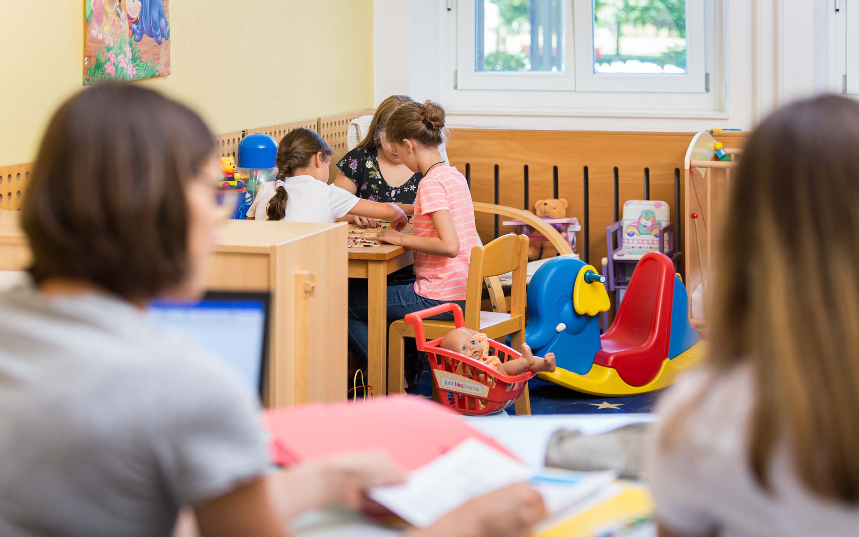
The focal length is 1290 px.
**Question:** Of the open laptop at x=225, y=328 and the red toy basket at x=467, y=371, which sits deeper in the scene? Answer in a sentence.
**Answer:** Between the red toy basket at x=467, y=371 and the open laptop at x=225, y=328, the one that lies farther from the camera is the red toy basket.

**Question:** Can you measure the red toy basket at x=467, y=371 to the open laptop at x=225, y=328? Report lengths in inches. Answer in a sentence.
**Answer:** In the real scene, the red toy basket at x=467, y=371 and the open laptop at x=225, y=328 are separated by 43.5 inches, point to point.

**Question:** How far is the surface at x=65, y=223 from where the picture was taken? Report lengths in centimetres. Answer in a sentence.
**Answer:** Along the camera's viewing axis, the surface at x=65, y=223 is 147.2 centimetres out.

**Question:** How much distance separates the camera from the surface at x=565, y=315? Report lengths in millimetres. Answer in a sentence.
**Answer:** The distance from the camera to the surface at x=565, y=315 is 3367 millimetres.

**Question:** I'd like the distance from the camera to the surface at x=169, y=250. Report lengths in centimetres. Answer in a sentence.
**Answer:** The surface at x=169, y=250 sits 149.0 centimetres from the camera.

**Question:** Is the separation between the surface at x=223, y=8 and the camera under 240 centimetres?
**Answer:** no

